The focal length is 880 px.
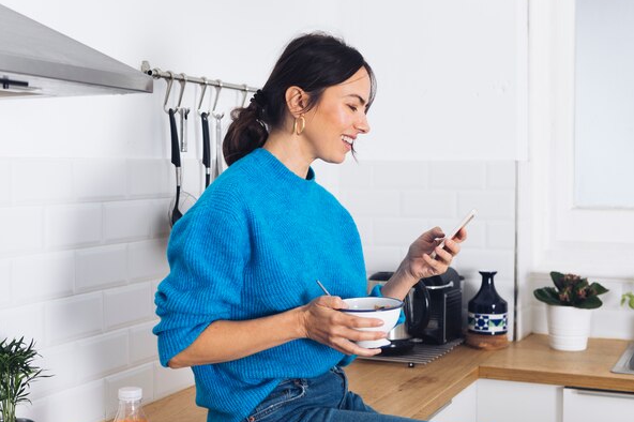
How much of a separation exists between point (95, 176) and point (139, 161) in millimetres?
169

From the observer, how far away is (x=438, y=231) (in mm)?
2024

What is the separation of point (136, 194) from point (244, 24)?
0.72 meters

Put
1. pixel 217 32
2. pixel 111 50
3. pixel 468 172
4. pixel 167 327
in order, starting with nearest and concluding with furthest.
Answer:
pixel 167 327
pixel 111 50
pixel 217 32
pixel 468 172

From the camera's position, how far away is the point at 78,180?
2000 millimetres

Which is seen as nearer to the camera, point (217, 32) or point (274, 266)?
point (274, 266)

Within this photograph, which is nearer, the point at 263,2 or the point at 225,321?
the point at 225,321

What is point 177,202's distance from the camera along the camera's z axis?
2.29 m

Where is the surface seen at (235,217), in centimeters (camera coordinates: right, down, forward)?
(-15, 1, 163)

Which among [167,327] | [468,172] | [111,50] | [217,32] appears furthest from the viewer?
[468,172]

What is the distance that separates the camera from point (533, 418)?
107 inches

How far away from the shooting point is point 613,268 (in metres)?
3.04

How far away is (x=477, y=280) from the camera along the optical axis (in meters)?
3.09

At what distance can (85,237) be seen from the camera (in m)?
2.03

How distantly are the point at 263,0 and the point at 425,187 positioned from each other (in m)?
0.89

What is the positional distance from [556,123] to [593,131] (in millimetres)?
133

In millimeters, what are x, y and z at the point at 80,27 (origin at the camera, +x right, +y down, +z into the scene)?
(-536, -417, 2009)

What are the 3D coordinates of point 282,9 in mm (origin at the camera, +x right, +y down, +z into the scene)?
(-112, -651, 2850)

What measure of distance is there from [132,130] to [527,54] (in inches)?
60.2

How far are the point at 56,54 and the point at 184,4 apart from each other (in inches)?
40.3

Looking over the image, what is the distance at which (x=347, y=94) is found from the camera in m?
1.84

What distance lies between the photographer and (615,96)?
3.13 m

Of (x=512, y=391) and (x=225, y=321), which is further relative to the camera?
(x=512, y=391)
